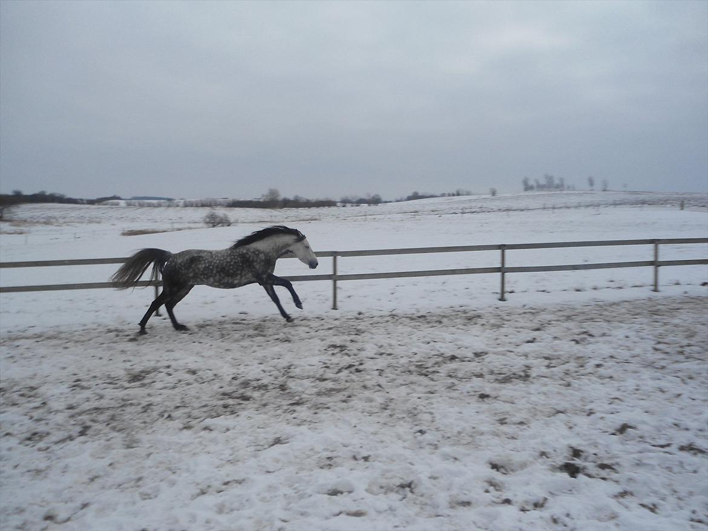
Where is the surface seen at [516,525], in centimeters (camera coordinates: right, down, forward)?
(98, 157, 259)

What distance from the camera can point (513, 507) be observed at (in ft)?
9.03

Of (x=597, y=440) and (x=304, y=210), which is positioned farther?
(x=304, y=210)

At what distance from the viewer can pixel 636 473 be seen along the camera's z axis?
3.09m

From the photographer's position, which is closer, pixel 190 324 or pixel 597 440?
pixel 597 440

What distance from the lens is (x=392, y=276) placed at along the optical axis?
7926 mm

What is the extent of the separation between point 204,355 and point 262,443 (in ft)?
7.64

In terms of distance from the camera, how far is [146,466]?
3275mm

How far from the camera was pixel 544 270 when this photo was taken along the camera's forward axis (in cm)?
820

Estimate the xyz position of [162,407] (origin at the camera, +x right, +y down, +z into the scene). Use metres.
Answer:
(-1.87, 1.39, 4.19)

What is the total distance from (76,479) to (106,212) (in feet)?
185

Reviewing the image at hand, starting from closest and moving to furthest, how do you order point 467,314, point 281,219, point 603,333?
point 603,333, point 467,314, point 281,219

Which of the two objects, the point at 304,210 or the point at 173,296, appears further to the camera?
the point at 304,210

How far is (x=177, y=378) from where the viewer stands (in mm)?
4832

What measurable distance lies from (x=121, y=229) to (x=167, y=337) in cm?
2768

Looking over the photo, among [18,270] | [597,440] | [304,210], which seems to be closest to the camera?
[597,440]

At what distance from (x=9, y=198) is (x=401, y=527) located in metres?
73.2

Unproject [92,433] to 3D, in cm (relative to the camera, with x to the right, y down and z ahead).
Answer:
(-229, 147, 375)

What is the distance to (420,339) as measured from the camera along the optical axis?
19.5ft

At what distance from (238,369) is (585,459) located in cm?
362

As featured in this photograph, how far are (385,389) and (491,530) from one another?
2.00 m

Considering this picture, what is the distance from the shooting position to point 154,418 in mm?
3986

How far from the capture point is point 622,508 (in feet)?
9.02
